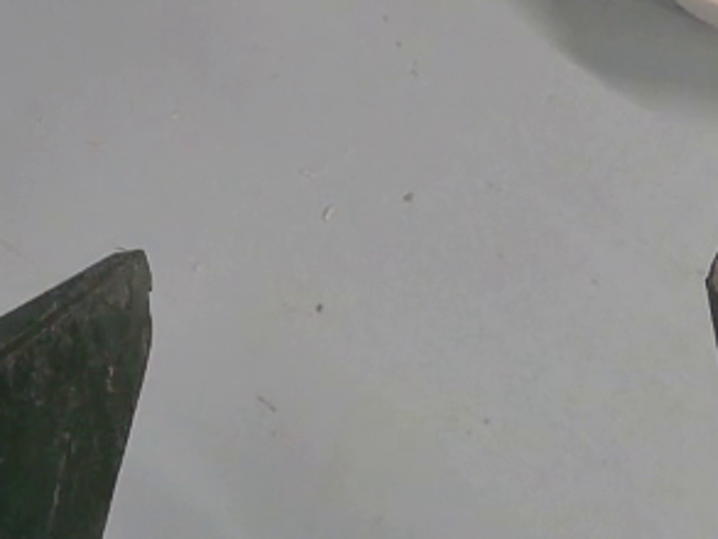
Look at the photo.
Could you check if the spot at pixel 371,207 is closer to the camera than 18 cm? Yes or no? no
Between the spot at pixel 25,138 and the spot at pixel 631,89, which is at greater depth? Looks like the spot at pixel 25,138.
How far does the camera sit from the spot at pixel 133,358? It's about 15.2 cm away.
Compare the spot at pixel 82,527 with the spot at pixel 158,162: which one is closer to the camera? That would be the spot at pixel 82,527.
Give me the range from the camera to the spot at pixel 79,248. 43.7 cm from the camera.
how far is the spot at pixel 371,207 from the spot at pixel 631,89 in real life Roughly 12.0 cm.
